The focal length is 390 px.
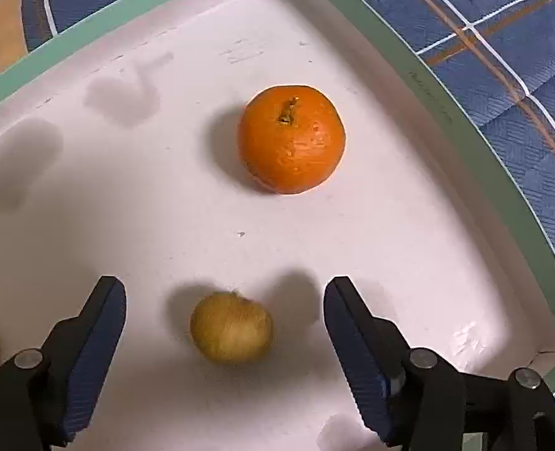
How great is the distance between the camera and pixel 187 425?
130 millimetres

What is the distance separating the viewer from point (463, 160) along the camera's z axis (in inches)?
5.33

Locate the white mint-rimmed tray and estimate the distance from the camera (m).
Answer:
(443, 106), 0.132 m

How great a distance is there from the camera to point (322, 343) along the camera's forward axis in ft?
0.446

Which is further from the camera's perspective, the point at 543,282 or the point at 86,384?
the point at 543,282

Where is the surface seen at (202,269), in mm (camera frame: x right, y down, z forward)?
(-28, 17, 145)

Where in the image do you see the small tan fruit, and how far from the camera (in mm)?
[232, 328], 118 mm

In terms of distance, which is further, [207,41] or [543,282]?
[207,41]

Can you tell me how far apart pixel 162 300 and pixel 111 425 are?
5.8 centimetres

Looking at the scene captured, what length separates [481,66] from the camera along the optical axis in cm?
16.3

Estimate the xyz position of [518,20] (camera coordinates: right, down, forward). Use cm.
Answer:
(14.6, -11.2, 16.9)

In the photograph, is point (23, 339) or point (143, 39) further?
point (143, 39)

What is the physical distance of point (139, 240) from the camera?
0.149 metres

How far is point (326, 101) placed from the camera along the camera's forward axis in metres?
0.129

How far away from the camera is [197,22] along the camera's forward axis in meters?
0.177

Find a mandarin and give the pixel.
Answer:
(291, 138)

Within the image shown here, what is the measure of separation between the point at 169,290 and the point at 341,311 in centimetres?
7.1

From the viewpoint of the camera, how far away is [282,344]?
0.448ft

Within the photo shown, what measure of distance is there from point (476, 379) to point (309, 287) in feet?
0.243

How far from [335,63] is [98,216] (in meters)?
0.127
